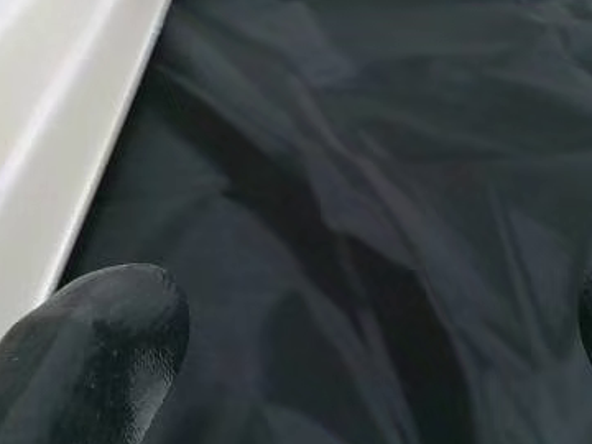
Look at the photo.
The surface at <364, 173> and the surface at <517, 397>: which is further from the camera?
When the surface at <364, 173> and the surface at <517, 397> are compared by camera distance, the farther is the surface at <364, 173>.
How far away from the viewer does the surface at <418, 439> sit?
The distance from the camera to the surface at <418, 439> comes out to 222 mm.
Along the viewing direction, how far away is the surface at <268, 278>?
The camera depth at the surface at <268, 278> is 282 mm.
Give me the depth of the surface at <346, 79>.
The surface at <346, 79> lies at roughly 403 mm from the camera.
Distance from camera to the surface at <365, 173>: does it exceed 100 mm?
yep
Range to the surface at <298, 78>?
Seen from the camera, the surface at <298, 78> lies at a depth of 402 mm.
